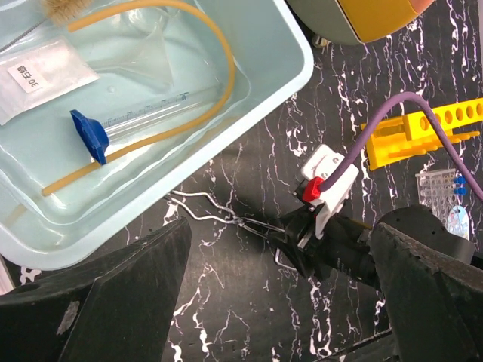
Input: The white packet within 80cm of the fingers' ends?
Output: Yep
